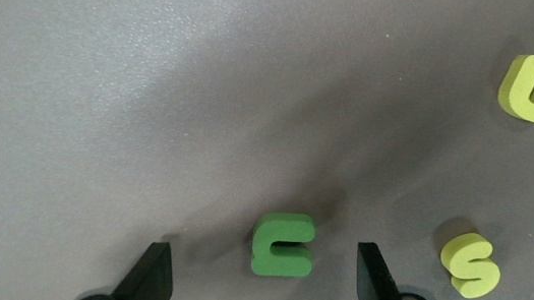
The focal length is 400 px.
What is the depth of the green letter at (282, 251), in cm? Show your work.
Physical span ≈ 2.5 cm
Opposite edges: (281, 277), (284, 213)
Span in pixels = √((284 − 281)² + (277 − 213)²) = 64 px
Distance = focal length × physical span ÷ span in pixels = 400 × 2.5 ÷ 64 = 15.6 cm
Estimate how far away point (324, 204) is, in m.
0.159
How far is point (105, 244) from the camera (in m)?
0.154
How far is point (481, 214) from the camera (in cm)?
16.5
